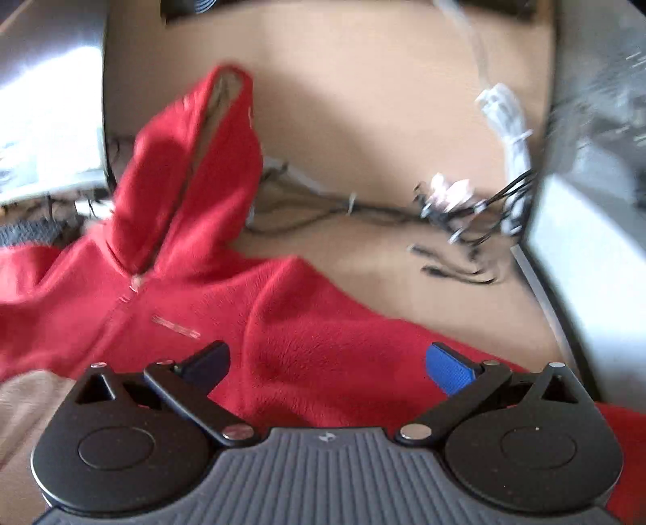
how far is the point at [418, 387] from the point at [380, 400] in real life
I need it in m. Just about 0.031 m.
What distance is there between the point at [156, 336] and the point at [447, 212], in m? Just about 0.330 m.
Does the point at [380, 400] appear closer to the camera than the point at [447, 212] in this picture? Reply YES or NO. YES
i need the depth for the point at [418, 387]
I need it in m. About 0.200 m.
